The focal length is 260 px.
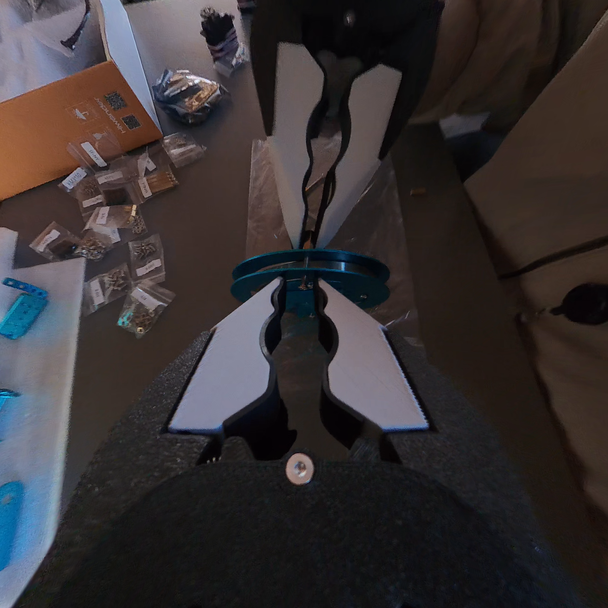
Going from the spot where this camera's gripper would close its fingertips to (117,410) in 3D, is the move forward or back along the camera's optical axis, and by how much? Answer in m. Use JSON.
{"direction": "forward", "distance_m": 0.092}

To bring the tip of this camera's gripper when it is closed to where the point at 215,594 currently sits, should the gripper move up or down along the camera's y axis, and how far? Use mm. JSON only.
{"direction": "down", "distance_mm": 57}

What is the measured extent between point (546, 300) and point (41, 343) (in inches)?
19.43

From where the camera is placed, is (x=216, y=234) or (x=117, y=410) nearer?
(x=117, y=410)

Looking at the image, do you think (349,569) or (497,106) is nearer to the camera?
(349,569)

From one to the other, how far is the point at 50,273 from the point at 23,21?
0.371 m

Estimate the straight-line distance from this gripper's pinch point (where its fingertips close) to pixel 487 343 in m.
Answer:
0.197

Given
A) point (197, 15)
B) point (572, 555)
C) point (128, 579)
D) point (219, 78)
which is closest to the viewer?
point (128, 579)

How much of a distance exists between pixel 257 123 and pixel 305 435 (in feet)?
1.258

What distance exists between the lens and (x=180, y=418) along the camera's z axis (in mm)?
65

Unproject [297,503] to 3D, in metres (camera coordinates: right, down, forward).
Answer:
(-0.001, 0.037, 0.047)

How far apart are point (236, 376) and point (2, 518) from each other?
0.306 m

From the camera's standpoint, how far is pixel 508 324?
24.1 cm

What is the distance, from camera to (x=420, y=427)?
0.208 ft

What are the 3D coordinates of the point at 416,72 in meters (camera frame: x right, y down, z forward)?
(0.057, -0.118, 0.129)

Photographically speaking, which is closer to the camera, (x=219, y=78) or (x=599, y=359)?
(x=599, y=359)

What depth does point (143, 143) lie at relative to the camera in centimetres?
34.0

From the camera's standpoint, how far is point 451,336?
0.241 m

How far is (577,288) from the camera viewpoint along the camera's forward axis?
0.198 meters

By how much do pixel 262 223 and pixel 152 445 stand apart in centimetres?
26.7

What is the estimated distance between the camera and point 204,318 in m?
0.266

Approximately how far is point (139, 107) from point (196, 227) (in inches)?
6.32

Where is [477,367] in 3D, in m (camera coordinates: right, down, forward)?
(0.157, 0.057, 0.232)

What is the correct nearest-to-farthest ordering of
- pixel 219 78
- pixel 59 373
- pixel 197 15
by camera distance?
pixel 59 373 → pixel 219 78 → pixel 197 15

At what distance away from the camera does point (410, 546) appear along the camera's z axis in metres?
0.042

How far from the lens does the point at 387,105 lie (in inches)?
5.22

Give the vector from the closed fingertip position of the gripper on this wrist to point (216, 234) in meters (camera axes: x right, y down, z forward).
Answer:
(-0.101, -0.066, 0.142)
